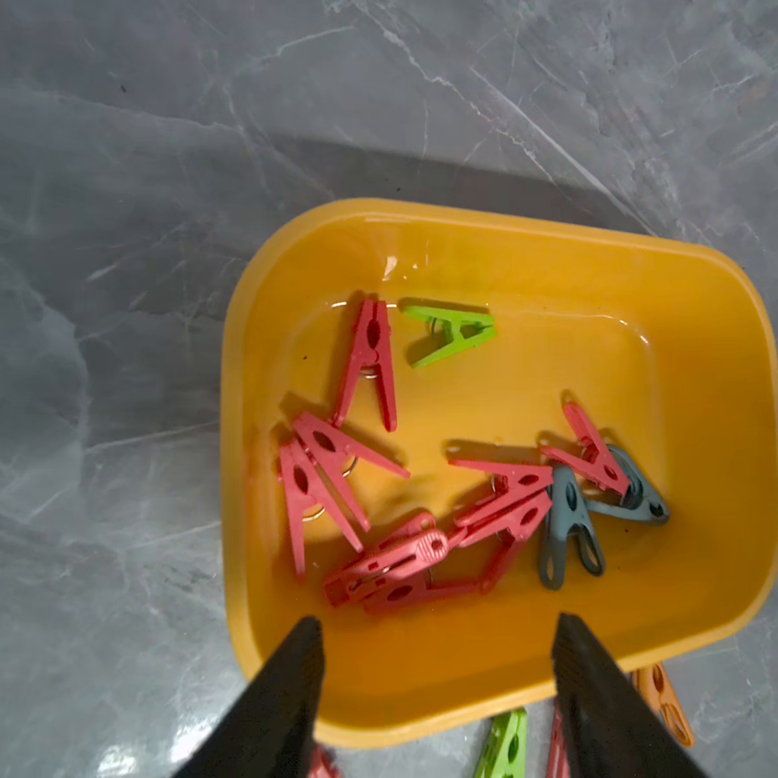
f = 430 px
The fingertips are 0.114 metres off the table.
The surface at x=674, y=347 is 0.020 metres above the table.
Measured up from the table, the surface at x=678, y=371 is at 0.020 metres.
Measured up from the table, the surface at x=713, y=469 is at 0.036 metres.
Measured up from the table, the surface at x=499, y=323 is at 0.000 metres.
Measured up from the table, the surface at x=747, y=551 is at 0.058 metres.
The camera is 0.205 metres above the table.
